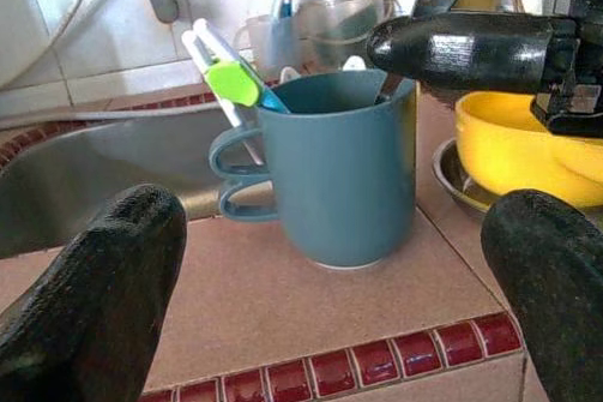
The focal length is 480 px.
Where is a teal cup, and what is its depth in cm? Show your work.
Location: (338, 167)
Endpoints: (212, 168), (414, 168)
Size in pixels = 414 - 212 = 202 px
Physical size ≈ 10.5 cm
Distance from the camera = focal length · physical size / size in pixels = 480 · 10.5 / 202 = 25.0 cm
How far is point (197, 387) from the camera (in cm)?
21.3
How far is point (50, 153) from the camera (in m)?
0.595
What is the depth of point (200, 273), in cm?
28.5
